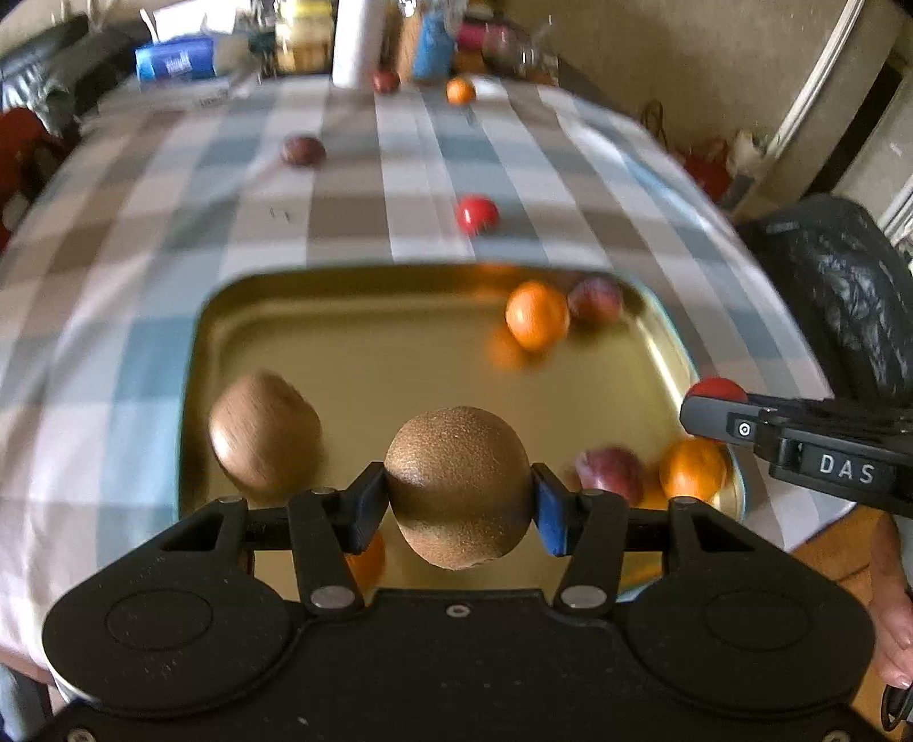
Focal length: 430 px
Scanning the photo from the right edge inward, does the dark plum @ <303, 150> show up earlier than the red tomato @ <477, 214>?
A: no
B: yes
A
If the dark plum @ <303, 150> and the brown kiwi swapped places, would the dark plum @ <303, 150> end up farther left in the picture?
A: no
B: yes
A
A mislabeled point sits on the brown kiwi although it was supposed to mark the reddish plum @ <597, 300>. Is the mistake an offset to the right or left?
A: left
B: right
A
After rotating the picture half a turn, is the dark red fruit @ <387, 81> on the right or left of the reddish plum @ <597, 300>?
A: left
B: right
B
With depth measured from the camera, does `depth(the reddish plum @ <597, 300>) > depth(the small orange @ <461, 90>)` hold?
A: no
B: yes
A
